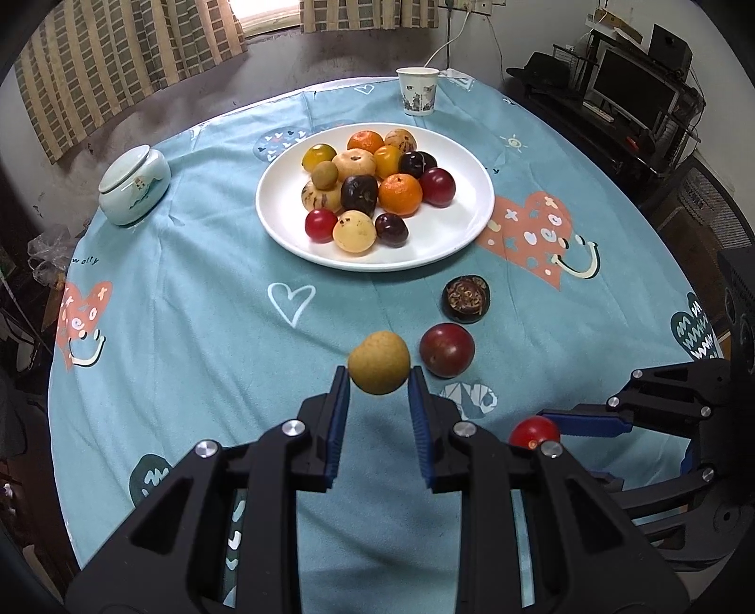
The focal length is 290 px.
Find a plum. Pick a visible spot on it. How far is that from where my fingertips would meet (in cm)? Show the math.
Where the fingertips would meet: at (377, 375), depth ≈ 13.1 cm
Plum: at (447, 350), depth ≈ 19.2 cm
Ahead = object depth − fingertip depth = 19.2 − 13.1 = 6.1 cm
Right of the fingertips ≈ 4.8 cm
Down from the fingertips ≈ 0.0 cm
Total distance = √(ahead² + right² + down²) = √(6.1² + 4.8² + 0.0²) = 7.8 cm
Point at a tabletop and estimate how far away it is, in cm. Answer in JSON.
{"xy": [189, 331], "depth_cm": 23.1}
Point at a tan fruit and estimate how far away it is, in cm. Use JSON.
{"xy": [379, 362], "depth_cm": 11.0}
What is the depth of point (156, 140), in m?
0.733
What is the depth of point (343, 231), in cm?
23.6
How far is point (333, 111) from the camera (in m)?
0.428
